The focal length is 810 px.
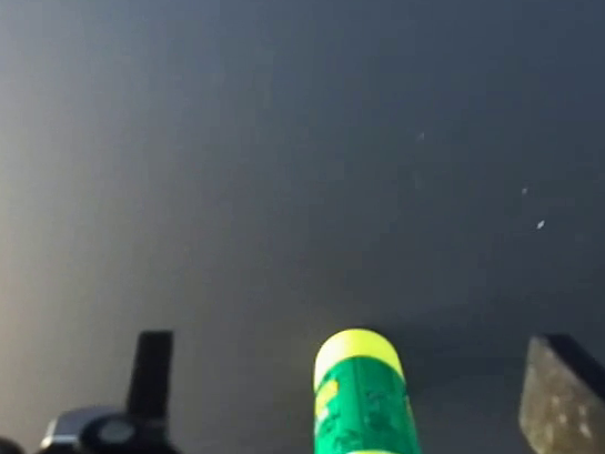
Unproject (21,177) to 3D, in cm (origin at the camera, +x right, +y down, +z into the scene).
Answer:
(-10.5, -1.9, 29.6)

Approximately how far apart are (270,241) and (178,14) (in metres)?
0.086

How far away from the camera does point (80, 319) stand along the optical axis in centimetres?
30.5

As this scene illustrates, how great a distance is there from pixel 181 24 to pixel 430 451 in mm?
181

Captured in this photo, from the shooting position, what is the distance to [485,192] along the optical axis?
0.293 metres

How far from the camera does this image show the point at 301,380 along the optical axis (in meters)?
0.306

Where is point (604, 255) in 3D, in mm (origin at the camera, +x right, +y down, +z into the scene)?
(103, 11, 295)

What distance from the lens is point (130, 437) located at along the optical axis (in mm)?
115

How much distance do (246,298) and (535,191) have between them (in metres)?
0.107

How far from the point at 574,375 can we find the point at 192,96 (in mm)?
182

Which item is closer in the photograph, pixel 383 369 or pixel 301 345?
pixel 383 369

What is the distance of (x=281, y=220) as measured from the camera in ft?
0.972

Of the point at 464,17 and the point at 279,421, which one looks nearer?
the point at 464,17

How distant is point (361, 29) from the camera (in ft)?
0.935

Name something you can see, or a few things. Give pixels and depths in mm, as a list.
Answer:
- paper glue (365,416): 235 mm

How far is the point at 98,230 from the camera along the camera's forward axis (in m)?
0.299

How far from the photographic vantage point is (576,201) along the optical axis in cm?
29.2
